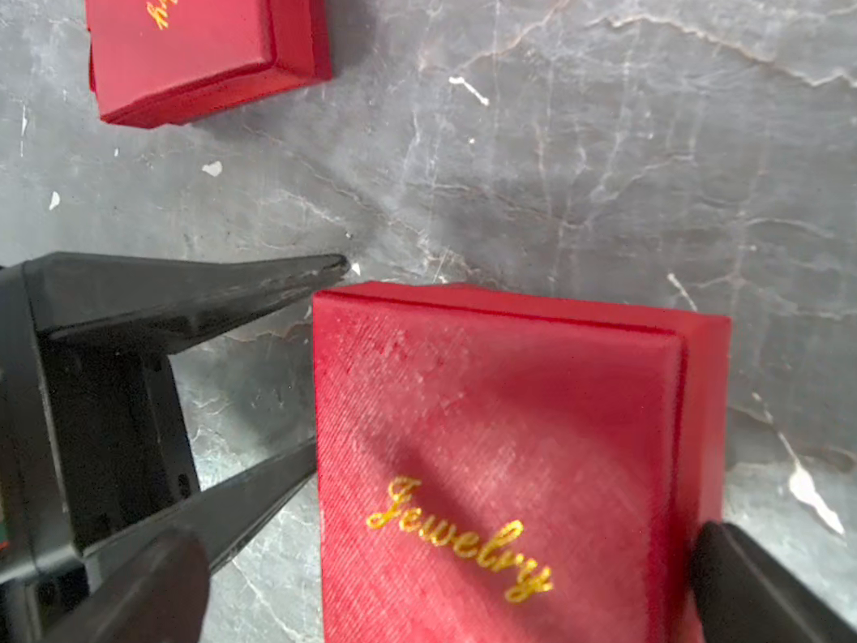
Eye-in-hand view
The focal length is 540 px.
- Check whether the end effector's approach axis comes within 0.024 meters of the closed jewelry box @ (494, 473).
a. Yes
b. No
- a.
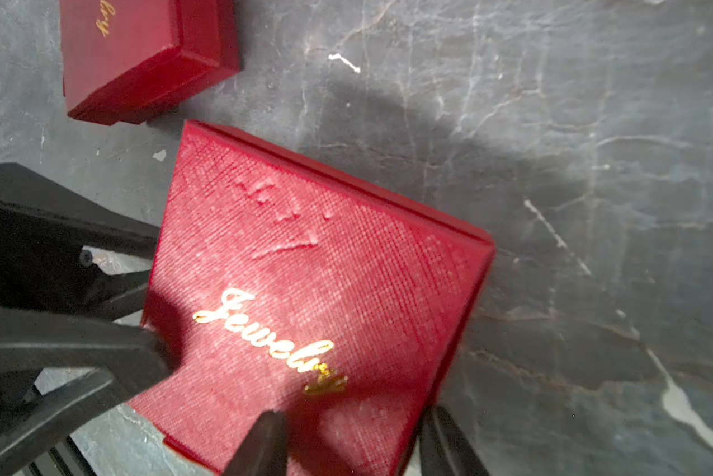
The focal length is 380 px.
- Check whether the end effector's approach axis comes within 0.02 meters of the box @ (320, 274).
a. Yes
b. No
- b.
